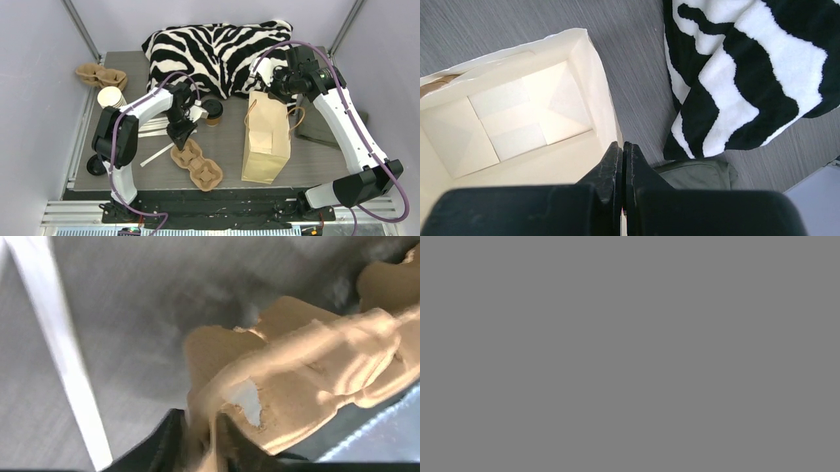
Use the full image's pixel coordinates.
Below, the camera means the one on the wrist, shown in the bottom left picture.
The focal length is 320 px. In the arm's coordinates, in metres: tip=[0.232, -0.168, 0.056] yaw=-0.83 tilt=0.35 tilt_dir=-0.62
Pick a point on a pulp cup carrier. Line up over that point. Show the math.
Pulp cup carrier: at (327, 375)
Where the gripper would land: (171, 354)
Gap right in the picture ≈ 0.057 m
Gap up in the picture ≈ 0.018 m (as if seen from straight overhead; perspective puts the point's pixel below the landing spot)
Picture right, in the arm's axes = (cos(yaw), sin(yaw)) = (cos(-0.83), sin(-0.83)) = (0.675, -0.738)
Picture up, in the arm's axes = (-sin(yaw), cos(yaw)) = (0.738, 0.675)
Move = gap right × picture right + gap up × picture up = 0.057 × (0.675, -0.738) + 0.018 × (0.738, 0.675) = (0.052, -0.030) m
New position = tip + move = (0.232, -0.168) + (0.052, -0.030) = (0.284, -0.198) m
Length of the move = √(0.052² + (-0.030)²) = 0.060 m
Lined up already (within 0.02 m)? 0.060 ≥ 0.02, so no
